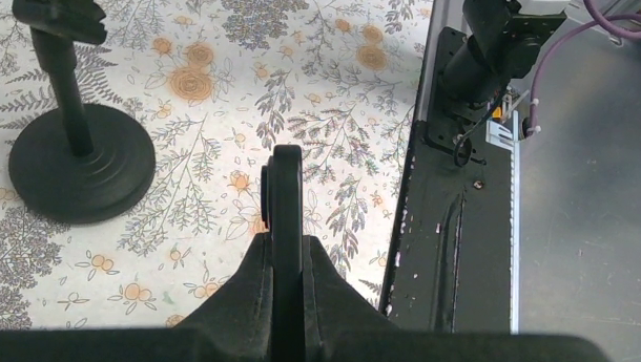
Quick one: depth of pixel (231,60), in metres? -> Around 0.481m.
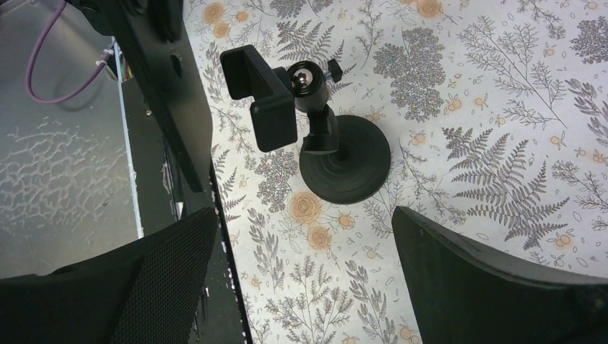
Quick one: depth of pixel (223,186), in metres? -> Around 0.427m.
